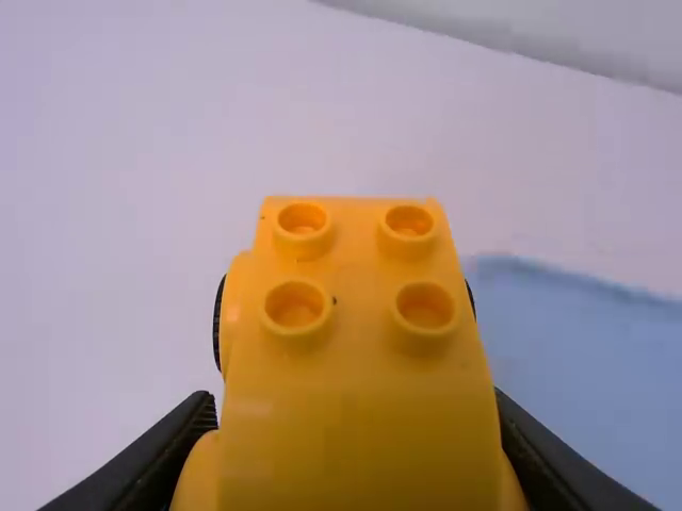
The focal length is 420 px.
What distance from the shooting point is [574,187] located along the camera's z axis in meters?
0.283

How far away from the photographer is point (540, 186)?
280 mm

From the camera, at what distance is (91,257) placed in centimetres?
22.5

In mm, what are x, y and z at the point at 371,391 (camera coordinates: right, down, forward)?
(4, 17, 54)

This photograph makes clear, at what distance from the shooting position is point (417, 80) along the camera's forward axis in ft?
1.026

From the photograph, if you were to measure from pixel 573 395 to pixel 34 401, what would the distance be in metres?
0.267

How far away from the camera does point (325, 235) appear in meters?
0.072

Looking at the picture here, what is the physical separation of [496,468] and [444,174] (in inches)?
9.53

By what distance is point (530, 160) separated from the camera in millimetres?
290

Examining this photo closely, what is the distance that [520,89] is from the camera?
321 mm

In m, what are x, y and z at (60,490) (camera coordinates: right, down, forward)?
(-0.122, 0.099, 0.179)

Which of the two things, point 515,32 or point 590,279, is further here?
point 515,32

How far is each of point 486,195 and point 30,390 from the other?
273 millimetres

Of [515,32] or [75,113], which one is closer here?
[75,113]

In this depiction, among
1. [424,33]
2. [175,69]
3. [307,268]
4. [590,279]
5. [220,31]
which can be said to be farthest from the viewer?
[424,33]

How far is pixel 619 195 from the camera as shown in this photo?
0.284 metres

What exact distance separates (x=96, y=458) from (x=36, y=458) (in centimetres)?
2.5
